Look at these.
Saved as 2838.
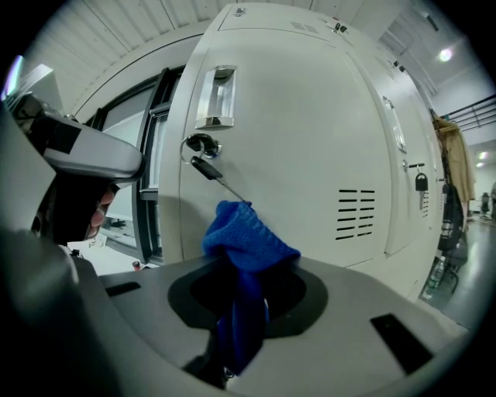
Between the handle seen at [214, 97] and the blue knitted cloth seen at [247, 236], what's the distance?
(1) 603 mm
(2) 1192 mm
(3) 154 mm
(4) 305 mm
(3) 154 mm

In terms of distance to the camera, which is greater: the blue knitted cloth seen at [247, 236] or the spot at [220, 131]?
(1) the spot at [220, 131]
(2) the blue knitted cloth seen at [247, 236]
(1) the spot at [220, 131]

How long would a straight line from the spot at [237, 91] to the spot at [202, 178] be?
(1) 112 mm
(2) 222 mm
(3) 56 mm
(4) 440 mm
(1) 112 mm

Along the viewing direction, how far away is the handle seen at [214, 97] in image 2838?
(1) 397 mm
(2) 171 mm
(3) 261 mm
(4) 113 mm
(4) 113 mm

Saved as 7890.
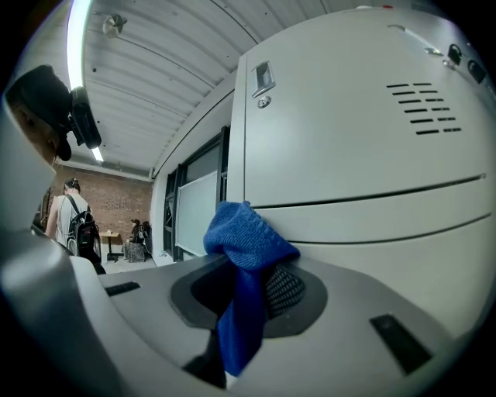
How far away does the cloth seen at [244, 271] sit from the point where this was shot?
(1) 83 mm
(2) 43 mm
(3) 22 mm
(1) 83 mm

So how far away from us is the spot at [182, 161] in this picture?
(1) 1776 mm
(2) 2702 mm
(2) 2702 mm

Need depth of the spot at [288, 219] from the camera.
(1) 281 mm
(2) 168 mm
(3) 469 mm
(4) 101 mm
(4) 101 mm

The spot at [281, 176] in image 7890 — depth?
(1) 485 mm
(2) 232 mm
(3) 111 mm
(3) 111 mm

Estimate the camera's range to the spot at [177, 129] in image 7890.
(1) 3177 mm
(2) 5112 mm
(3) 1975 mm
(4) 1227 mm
(3) 1975 mm

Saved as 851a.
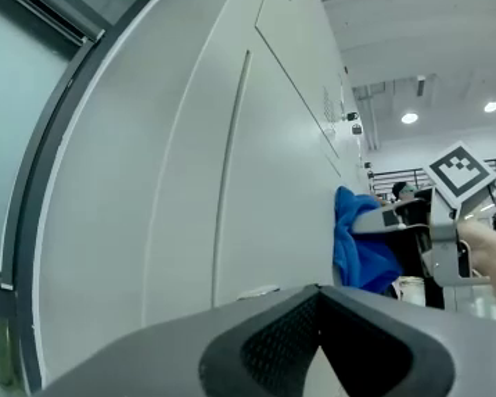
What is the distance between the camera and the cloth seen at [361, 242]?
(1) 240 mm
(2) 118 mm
(1) 240 mm

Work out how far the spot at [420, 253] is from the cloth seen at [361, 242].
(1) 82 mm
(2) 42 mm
(1) 82 mm

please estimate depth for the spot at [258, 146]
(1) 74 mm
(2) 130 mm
(2) 130 mm

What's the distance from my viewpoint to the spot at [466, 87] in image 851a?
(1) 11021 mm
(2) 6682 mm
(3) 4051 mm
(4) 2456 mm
(4) 2456 mm

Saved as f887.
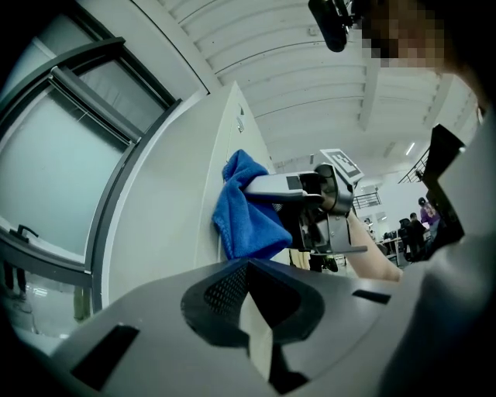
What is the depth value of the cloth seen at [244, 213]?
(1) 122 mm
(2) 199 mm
(1) 122 mm

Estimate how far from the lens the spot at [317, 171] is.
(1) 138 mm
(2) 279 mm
(1) 138 mm

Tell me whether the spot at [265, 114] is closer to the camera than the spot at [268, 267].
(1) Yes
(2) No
(2) No

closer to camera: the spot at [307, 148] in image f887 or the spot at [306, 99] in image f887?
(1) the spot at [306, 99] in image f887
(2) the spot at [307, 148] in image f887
(1) the spot at [306, 99] in image f887

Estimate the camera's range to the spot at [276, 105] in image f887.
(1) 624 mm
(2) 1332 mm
(2) 1332 mm

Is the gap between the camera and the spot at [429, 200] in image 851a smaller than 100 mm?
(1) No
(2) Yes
(1) No

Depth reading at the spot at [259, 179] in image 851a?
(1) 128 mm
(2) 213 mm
(1) 128 mm

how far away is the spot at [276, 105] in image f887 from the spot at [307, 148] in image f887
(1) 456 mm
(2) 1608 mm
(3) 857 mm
(3) 857 mm

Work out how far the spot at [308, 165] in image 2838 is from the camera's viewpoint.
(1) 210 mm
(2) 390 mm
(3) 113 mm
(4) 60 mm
(3) 113 mm

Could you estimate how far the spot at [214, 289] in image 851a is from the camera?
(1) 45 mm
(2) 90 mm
(2) 90 mm

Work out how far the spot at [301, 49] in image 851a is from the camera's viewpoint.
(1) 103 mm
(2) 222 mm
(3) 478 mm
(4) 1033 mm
(2) 222 mm

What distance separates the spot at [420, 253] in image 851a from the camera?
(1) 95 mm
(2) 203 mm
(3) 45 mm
(2) 203 mm

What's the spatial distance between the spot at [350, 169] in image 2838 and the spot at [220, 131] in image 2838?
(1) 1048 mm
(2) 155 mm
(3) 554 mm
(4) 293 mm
(2) 155 mm

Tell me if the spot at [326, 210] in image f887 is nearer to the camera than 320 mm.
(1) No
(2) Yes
(2) Yes

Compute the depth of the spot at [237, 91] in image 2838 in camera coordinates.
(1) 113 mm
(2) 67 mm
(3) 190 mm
(1) 113 mm

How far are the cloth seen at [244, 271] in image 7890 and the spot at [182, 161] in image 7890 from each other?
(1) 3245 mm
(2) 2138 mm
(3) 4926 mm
(1) 3245 mm

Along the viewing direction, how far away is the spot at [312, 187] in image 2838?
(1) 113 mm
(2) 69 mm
(1) 113 mm

